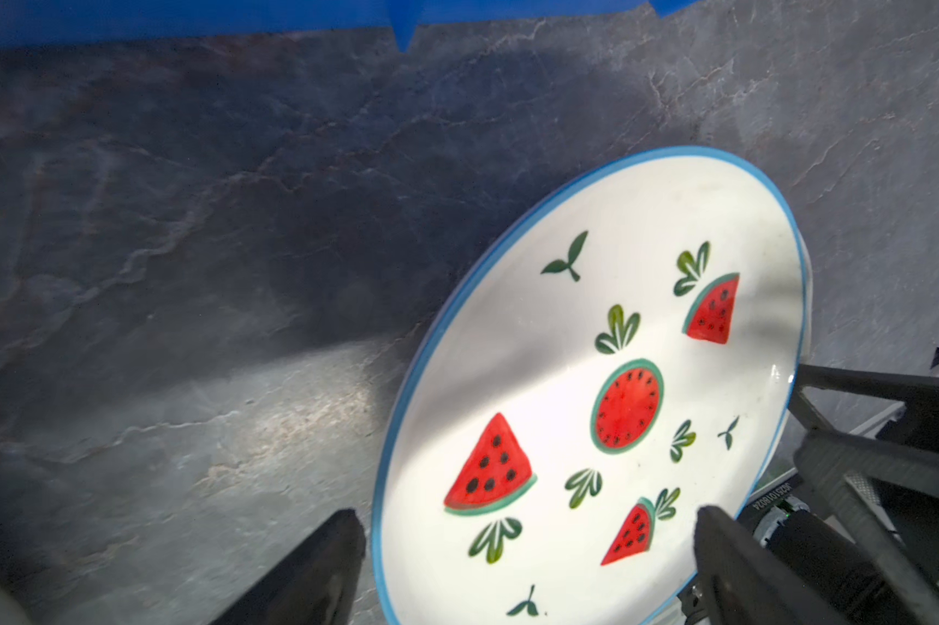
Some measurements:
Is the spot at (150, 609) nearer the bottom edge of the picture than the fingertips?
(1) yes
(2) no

1

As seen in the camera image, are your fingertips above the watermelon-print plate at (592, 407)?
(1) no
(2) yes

1

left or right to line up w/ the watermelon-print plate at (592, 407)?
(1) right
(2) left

1

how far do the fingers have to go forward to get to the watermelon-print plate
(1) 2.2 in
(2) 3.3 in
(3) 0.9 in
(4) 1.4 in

1

